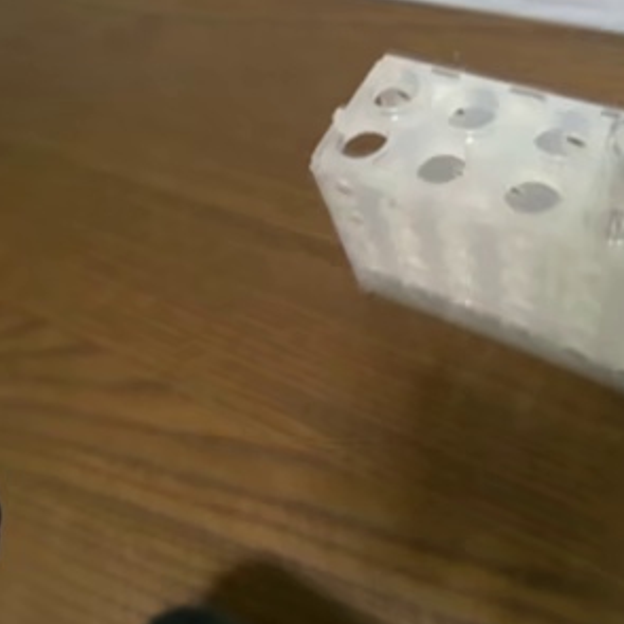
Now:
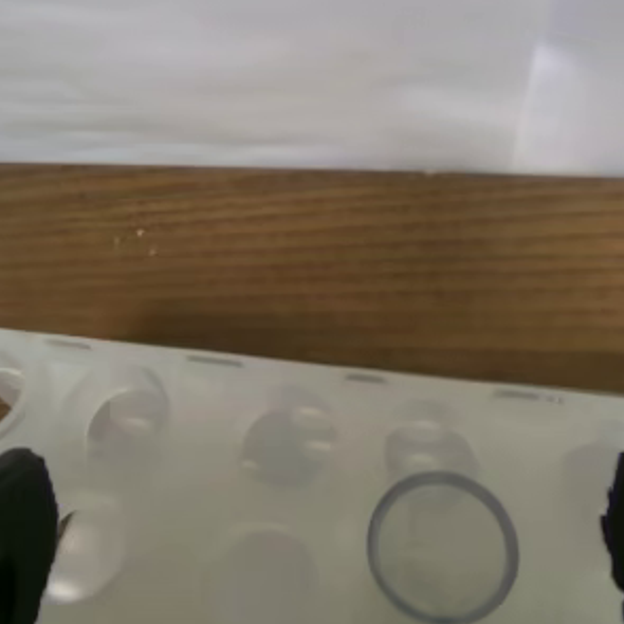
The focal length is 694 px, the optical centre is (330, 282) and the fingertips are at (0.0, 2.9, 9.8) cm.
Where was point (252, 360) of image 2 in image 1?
[550, 95]
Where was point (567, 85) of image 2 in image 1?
out of view
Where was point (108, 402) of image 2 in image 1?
[461, 109]
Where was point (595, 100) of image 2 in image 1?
out of view
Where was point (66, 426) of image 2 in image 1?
[438, 114]
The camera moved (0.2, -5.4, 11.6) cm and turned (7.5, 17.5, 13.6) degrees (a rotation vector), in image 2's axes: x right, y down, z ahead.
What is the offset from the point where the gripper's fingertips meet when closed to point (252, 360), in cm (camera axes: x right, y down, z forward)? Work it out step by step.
Same point in image 1: (550, 95)
Lens distortion: small
With the camera's turn undone = (550, 95) rotated by (-7.5, -17.5, -13.6) degrees = (294, 176)
Shift in y = 176 - 360 = -184 px
Pixels from centre = 176 - 282 = -106 px
Depth = (focal length × move down - pixels from centre × move ahead) / shift = (694 × (-5.4) - (-106) × 11.6) / (-184) = (-3747.6 - (-1229.6)) / (-184) = -2518 / (-184) = 13.7 cm
Right of the camera = (x - centre x) × depth / focal length = (252 - 330) × 13.7 / 694 = -1.5 cm
Down from the camera = (y - centre y) × depth / focal length = (360 - 282) × 13.7 / 694 = 1.5 cm
From the fingertips = (right, down, depth) - fingertips = (-1.5, 1.5, 13.7) - (0.0, 2.9, 9.8) = (-1.5, -1.4, 3.9) cm
Would the fingertips close on that exact spot? no
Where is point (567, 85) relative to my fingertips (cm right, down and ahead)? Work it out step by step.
Same point in image 1: out of view, so can't triangulate
Depth by eye ≈ 24.3 cm
Right of the camera = (x - centre x) × depth / focal length = (567 - 330) × 24.3 / 694 = 8.3 cm
Down from the camera = (y - centre y) × depth / focal length = (85 - 282) × 24.3 / 694 = -6.9 cm
From the fingertips = (right, down, depth) - fingertips = (8.3, -6.9, 24.3) - (0.0, 2.9, 9.8) = (8.3, -9.8, 14.5) cm
Would the fingertips close on that exact spot? no
